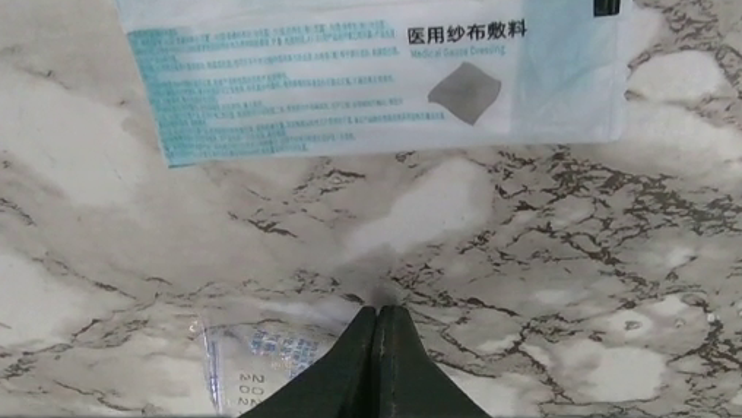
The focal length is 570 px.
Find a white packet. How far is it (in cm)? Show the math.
Position in the image: (301, 22)
Opposite edges: (124, 27), (621, 27)
Span in pixels = 621 - 124 = 497 px
Real span ≈ 10.0 cm
Distance = focal length * real span / span in pixels = 570 * 10.0 / 497 = 11.5 cm
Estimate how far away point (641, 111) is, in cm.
11.7
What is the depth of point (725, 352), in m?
0.148
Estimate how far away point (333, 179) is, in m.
0.133
